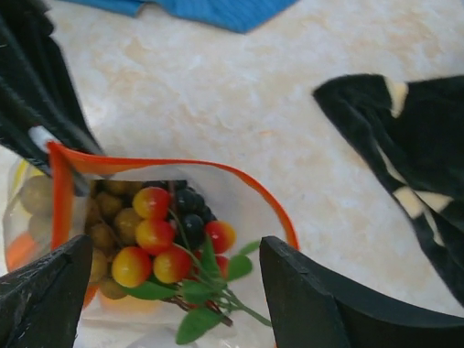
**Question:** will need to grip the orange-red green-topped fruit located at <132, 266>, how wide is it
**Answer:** Approx. 2.5 cm

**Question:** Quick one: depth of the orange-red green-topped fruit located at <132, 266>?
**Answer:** Approx. 22.2 cm

